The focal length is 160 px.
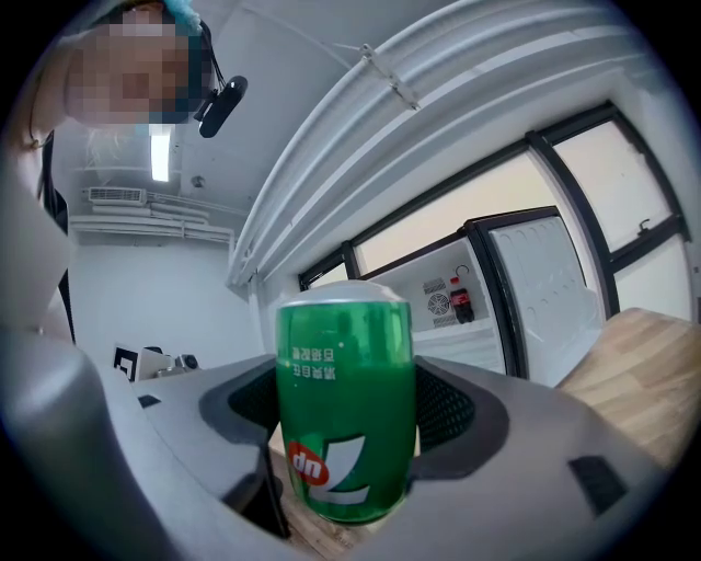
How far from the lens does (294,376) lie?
0.185ft

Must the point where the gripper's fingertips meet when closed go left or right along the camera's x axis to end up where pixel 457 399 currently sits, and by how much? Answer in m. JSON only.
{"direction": "right", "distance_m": 0.042}

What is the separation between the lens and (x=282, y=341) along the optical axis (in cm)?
6.2

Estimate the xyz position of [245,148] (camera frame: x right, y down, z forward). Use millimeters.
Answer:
(-1315, -1604, 1517)

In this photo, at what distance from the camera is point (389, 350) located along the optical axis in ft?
0.189

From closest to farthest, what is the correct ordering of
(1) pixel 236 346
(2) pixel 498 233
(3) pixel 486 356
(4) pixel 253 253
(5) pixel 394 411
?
(5) pixel 394 411
(2) pixel 498 233
(3) pixel 486 356
(4) pixel 253 253
(1) pixel 236 346

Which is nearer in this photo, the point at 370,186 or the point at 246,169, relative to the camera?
the point at 370,186

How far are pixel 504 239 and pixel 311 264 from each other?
1796 millimetres

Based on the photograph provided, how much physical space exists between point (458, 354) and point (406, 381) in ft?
2.126

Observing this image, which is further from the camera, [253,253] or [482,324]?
[253,253]

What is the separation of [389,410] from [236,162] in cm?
271.4

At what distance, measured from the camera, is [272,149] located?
1.660m

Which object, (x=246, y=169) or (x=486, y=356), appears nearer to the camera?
(x=486, y=356)

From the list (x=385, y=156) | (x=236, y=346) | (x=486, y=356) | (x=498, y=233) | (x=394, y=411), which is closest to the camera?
(x=394, y=411)

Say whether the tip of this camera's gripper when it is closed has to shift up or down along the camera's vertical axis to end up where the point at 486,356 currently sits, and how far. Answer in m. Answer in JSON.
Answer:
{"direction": "down", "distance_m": 0.222}

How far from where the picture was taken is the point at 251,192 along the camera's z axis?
2197mm

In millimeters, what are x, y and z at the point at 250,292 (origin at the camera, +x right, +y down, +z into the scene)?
(-1522, 210, 2233)

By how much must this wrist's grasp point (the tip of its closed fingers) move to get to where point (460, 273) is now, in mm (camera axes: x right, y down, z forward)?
(396, -69, 424)

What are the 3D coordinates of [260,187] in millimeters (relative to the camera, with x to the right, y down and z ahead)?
(-1424, -1395, 2177)

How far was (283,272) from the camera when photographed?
1925mm

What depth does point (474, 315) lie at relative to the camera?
474 mm

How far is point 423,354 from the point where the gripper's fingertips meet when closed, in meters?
0.656

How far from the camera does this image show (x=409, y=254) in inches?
18.53

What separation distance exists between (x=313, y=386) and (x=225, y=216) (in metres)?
3.217

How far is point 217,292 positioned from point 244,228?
4.793ft

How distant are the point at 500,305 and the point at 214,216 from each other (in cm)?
329.2

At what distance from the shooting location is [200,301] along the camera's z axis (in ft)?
5.997
